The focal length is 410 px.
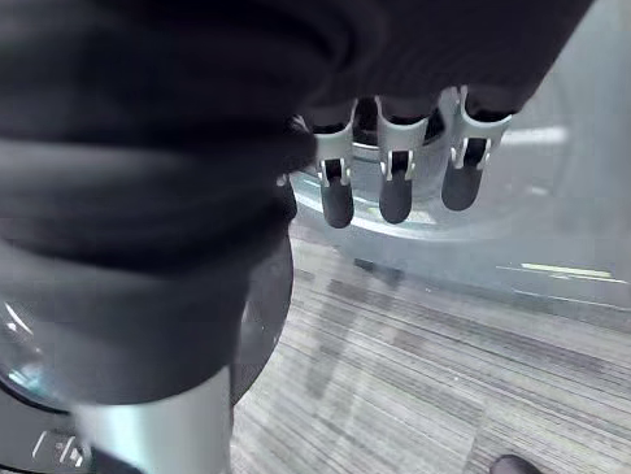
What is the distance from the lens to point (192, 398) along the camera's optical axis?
0.07 m

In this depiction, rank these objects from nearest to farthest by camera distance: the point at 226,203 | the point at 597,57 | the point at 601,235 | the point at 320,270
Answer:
the point at 226,203, the point at 597,57, the point at 601,235, the point at 320,270

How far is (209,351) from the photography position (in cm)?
7.2

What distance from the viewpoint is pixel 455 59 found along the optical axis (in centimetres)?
8.3

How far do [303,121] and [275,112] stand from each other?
8.3 centimetres

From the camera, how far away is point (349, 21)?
0.06 metres

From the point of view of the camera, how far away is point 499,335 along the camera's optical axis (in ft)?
1.86

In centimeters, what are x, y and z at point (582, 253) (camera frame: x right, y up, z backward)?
(28.0, -1.8, -42.5)

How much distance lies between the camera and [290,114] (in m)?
0.07

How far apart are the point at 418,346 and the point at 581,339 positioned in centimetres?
22.1

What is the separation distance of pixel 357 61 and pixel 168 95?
0.04m

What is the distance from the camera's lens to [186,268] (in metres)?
0.06

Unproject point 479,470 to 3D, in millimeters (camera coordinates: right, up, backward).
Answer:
(217, -309, -510)

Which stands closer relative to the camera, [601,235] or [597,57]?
[597,57]

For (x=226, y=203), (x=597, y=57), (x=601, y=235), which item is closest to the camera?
(x=226, y=203)

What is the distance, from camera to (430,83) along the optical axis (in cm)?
8.9

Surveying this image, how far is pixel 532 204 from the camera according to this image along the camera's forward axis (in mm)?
392

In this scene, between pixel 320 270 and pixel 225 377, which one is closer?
pixel 225 377

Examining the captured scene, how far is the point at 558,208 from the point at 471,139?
0.28 m

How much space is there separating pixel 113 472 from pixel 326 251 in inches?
31.36

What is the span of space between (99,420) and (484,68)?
0.323ft

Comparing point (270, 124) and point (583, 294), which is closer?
point (270, 124)

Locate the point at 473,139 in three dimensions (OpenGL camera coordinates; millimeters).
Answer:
(55, 34, -147)
